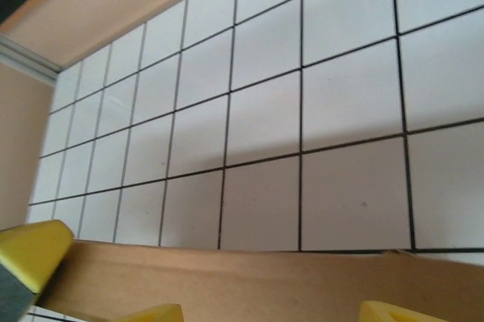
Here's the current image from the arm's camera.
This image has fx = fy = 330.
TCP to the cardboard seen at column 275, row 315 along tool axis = 3 cm
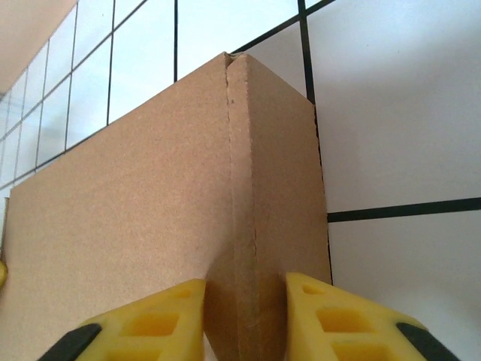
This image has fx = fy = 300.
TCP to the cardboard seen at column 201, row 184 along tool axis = 2 cm
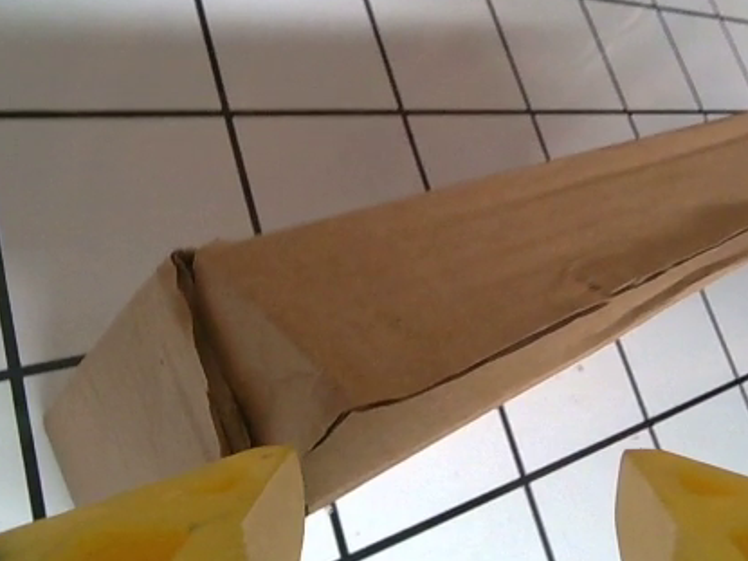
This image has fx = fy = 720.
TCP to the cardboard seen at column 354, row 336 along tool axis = 3 cm
